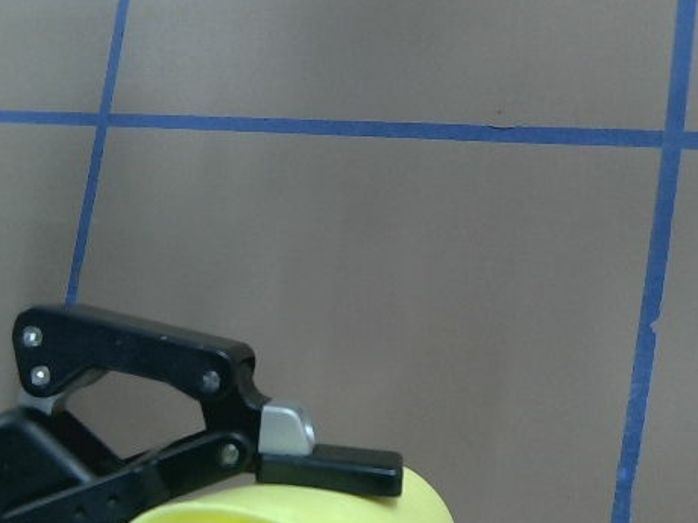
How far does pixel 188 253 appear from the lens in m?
0.496

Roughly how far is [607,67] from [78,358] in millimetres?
343

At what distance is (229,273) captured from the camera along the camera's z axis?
481mm

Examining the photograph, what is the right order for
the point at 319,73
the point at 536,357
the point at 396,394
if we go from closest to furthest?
the point at 536,357, the point at 396,394, the point at 319,73

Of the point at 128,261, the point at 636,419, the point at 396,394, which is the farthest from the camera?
the point at 128,261

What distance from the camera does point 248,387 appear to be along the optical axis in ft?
0.609

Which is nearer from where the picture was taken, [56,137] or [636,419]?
[636,419]

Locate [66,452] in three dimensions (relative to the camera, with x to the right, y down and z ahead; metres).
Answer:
(-0.076, 0.051, 0.187)

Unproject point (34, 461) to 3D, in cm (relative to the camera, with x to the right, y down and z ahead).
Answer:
(-8.4, 5.3, 18.5)

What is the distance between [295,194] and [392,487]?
316 mm

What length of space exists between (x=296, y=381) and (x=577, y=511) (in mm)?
185

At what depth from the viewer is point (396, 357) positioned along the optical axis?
42.7 cm

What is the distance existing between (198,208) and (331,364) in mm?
151

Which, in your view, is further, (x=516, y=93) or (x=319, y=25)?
(x=319, y=25)

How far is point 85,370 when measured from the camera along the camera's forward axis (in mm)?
188

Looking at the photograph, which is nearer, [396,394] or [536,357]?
[536,357]

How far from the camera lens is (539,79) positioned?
42.2 centimetres

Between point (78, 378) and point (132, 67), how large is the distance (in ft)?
1.319

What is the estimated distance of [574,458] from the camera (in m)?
0.381

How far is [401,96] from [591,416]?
0.228 m

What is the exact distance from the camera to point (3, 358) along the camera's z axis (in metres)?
0.544

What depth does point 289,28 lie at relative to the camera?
493mm

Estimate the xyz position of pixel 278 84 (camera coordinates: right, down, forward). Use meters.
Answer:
(-0.048, -0.122, 0.489)
